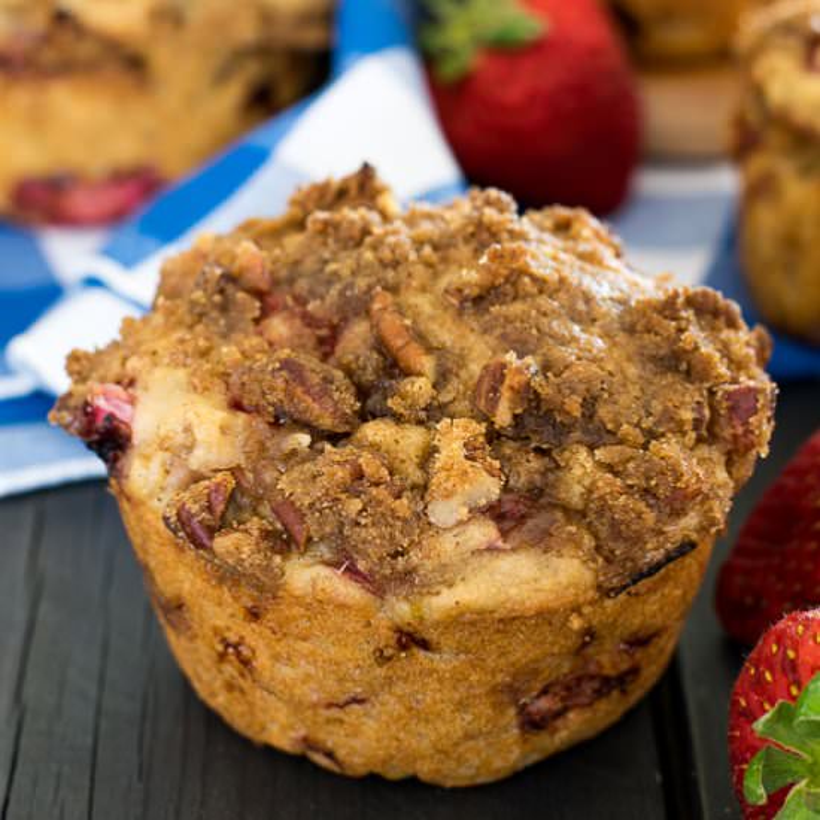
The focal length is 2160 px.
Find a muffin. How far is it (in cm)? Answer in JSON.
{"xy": [422, 471], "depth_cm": 23.7}
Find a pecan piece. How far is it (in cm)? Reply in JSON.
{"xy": [297, 391], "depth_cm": 24.0}
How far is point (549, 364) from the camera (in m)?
0.24
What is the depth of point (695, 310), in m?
0.25
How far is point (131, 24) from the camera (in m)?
0.34
